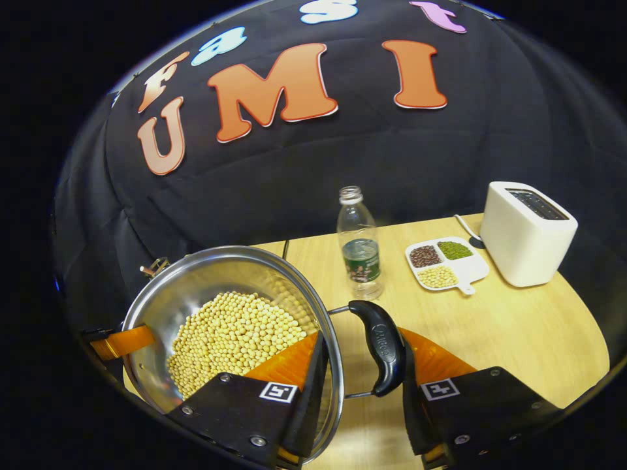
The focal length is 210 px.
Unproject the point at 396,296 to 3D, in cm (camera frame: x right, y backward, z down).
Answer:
(14.4, -33.7, 12.7)

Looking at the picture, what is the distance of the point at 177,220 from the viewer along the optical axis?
675 mm

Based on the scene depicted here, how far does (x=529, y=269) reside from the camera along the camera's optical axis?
0.198 metres

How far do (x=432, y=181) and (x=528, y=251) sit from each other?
40.2 centimetres

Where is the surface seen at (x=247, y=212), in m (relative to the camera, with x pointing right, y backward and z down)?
(-0.217, -0.652, -0.082)

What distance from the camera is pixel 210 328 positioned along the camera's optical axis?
0.200 metres

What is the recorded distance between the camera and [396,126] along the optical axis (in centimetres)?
46.2

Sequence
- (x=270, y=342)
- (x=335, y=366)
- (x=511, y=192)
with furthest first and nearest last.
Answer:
(x=511, y=192) > (x=270, y=342) > (x=335, y=366)

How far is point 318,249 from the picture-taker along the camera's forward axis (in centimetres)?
54.4

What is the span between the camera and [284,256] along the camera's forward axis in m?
0.556

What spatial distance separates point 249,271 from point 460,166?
635 millimetres

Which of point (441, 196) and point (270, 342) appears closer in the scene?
point (270, 342)

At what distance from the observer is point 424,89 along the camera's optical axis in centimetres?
37.0

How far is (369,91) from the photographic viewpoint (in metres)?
0.406

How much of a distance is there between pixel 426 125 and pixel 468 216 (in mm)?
331

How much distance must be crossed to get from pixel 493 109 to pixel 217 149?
2.743 feet

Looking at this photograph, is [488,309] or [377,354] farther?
[488,309]

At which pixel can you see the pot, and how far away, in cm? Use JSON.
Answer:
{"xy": [230, 313], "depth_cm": 21.2}
